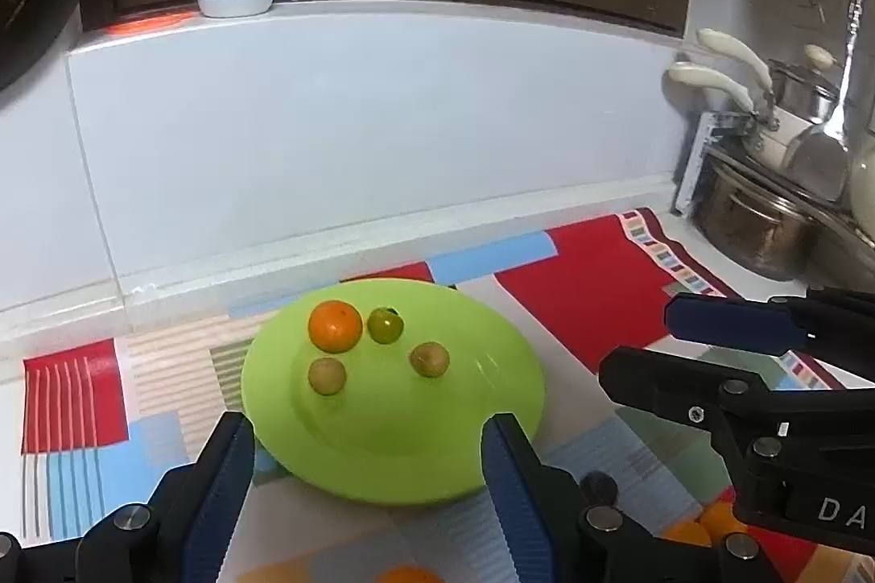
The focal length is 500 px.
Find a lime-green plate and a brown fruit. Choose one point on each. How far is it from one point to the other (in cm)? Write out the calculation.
Lime-green plate: pixel (398, 435), depth: about 32.3 cm
Brown fruit: pixel (429, 359), depth: about 36.0 cm
Gap across the image: about 5.3 cm
Depth gap = 36.0 - 32.3 = 3.7 cm
Straight-line distance = sqrt(gap across the image^2 + depth gap^2) = sqrt(5.3^2 + 3.7^2) = 6.5 cm
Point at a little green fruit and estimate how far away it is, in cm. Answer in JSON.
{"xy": [384, 326], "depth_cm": 38.1}
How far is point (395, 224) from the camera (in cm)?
45.1
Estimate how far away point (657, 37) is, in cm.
49.4
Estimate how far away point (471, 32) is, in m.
0.37
